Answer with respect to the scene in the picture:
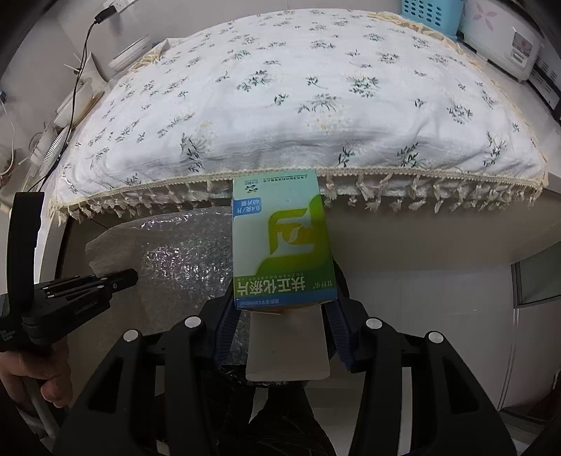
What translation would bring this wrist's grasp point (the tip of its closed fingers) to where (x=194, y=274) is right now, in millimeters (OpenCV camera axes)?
(-92, 8, 68)

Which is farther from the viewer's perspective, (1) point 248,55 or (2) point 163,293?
(1) point 248,55

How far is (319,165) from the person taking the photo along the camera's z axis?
0.620 feet

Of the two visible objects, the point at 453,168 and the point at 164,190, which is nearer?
the point at 453,168

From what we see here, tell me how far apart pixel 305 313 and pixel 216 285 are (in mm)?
106

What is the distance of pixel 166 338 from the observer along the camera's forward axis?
0.067 metres

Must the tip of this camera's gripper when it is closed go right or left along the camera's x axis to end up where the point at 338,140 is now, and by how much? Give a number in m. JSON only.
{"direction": "right", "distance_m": 0.042}

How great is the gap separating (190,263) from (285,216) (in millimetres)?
138

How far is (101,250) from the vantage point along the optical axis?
169mm

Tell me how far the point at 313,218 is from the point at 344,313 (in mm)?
48

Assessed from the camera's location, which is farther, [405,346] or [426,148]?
[426,148]

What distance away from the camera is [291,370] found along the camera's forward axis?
0.105 m

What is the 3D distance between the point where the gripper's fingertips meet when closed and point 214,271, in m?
0.097

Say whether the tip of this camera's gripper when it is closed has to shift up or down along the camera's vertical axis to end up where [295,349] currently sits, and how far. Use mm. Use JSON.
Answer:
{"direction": "down", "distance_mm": 34}

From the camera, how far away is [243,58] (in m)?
0.240

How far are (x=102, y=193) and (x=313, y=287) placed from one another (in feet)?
1.102

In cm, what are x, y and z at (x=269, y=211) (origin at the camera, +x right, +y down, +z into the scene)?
(-0.8, -0.9, 11.0)

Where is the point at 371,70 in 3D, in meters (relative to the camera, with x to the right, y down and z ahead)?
(0.100, -0.186, 0.188)

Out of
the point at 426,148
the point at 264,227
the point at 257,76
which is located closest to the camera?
the point at 264,227

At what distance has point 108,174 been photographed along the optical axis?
21.2 cm

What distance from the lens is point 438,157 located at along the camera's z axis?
15.3 cm

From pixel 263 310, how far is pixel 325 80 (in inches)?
8.76

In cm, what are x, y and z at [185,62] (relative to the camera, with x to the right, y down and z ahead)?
(-19.3, -32.1, 29.0)

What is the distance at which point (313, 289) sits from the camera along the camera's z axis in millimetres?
95

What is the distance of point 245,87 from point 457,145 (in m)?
0.227

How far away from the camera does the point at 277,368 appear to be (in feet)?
0.347

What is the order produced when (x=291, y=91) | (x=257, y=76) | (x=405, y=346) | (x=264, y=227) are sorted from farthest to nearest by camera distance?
1. (x=257, y=76)
2. (x=291, y=91)
3. (x=264, y=227)
4. (x=405, y=346)
